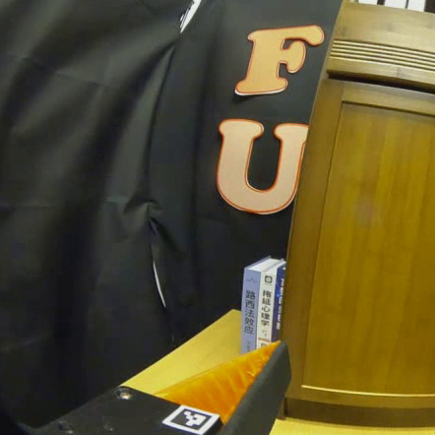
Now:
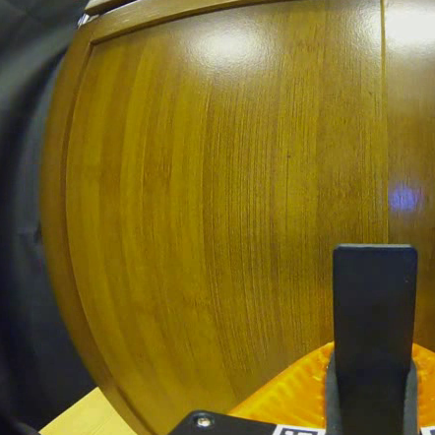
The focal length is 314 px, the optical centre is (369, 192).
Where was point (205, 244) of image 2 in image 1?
[421, 223]
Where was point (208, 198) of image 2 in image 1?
[427, 203]
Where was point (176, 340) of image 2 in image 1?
[389, 269]
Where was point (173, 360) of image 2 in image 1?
[380, 281]
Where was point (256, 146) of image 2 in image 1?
out of view
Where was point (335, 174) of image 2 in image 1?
out of view
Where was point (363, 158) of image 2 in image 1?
out of view
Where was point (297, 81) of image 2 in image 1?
out of view
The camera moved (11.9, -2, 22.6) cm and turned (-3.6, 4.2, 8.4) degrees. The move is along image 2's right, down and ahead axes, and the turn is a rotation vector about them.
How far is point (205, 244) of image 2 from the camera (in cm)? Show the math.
Same point in image 1: (421, 223)
Lens distortion: too large to triangulate
Depth ~ 13.9 cm
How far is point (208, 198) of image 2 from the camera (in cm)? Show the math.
Same point in image 1: (427, 203)
Lens distortion: too large to triangulate
Depth ~ 13.9 cm
